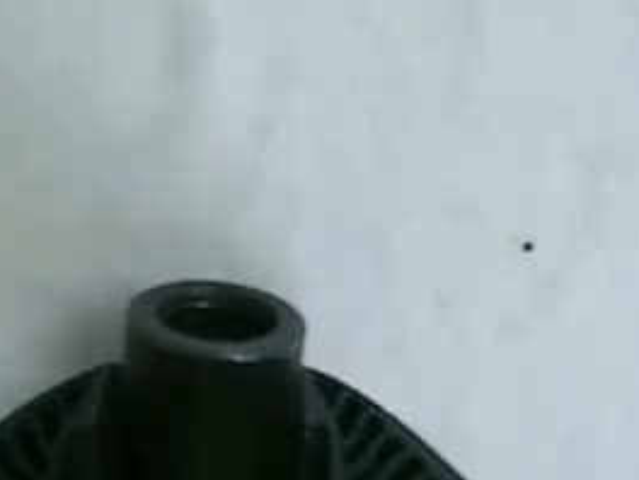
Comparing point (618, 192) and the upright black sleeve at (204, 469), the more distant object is point (618, 192).
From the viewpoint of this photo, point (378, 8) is 130 mm away.
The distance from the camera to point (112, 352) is 135 mm.
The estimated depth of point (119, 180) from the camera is 130 mm.
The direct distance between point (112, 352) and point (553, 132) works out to 61 mm.
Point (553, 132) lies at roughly 138 mm from the camera.
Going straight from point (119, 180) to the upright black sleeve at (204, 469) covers 37 mm.
